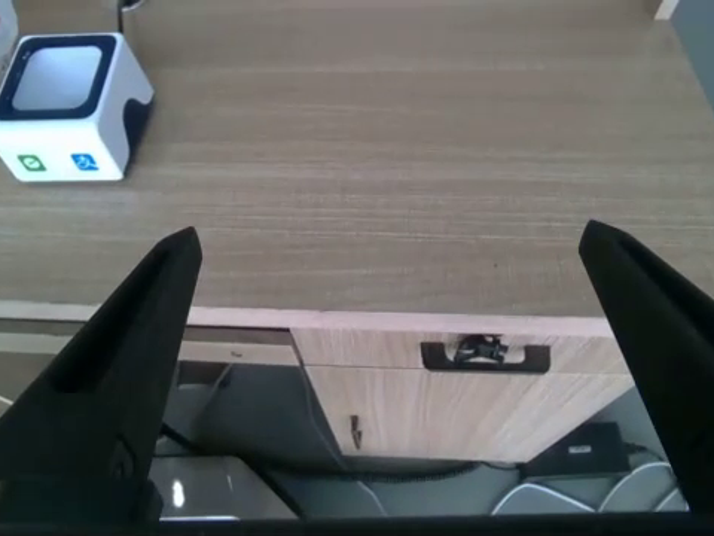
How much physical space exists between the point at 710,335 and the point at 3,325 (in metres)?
0.513

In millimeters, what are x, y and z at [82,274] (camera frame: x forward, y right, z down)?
(367, -210, 5)

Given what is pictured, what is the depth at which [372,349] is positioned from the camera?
42.8cm

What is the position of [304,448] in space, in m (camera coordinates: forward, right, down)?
(0.927, -0.101, 0.347)

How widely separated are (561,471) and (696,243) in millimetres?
646

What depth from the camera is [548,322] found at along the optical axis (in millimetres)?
355

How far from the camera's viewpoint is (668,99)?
46.5 cm

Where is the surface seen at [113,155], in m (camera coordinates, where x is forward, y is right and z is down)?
(0.396, -0.201, -0.093)

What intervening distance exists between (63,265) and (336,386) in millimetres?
295

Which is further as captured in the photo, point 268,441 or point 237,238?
point 268,441

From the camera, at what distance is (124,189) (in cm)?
40.9

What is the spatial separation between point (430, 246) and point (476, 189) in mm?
71

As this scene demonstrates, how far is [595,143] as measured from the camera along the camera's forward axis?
43.6cm

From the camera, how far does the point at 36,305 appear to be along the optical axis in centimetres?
35.8

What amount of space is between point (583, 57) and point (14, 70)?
0.535m

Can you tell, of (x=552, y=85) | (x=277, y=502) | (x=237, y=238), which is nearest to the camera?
(x=237, y=238)

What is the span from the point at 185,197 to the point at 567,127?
0.347m

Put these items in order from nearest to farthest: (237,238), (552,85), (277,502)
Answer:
(237,238), (552,85), (277,502)

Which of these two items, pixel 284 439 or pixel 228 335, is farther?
pixel 284 439

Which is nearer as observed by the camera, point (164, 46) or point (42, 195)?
point (42, 195)

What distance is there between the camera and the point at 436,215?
1.295 feet

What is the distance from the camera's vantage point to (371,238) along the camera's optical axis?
0.383m

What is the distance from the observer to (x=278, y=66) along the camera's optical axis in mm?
501
